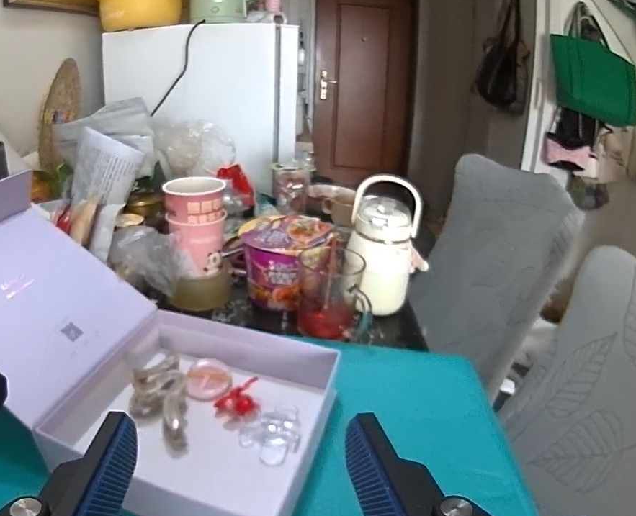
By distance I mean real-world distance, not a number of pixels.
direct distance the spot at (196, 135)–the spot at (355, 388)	54.6 cm
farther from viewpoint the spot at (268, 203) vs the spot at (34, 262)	The spot at (268, 203)
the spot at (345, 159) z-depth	388.4 cm
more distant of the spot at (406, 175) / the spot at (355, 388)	The spot at (406, 175)
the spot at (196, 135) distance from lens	77.1 cm
